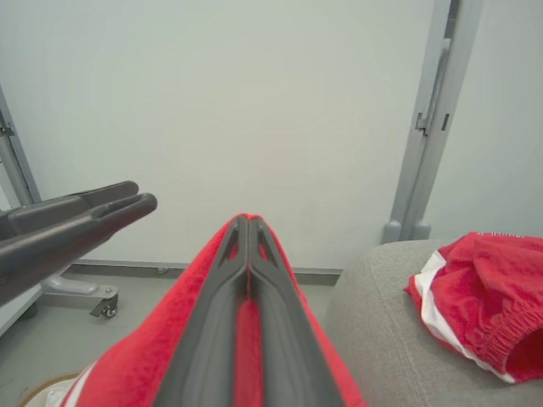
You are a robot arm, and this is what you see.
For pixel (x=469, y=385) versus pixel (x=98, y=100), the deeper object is pixel (x=98, y=100).
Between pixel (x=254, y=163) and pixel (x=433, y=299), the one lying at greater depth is pixel (x=254, y=163).
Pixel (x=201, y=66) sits 0.559 m from the camera.
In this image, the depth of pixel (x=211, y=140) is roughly 0.633 m.
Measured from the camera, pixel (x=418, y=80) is 0.586 m away.
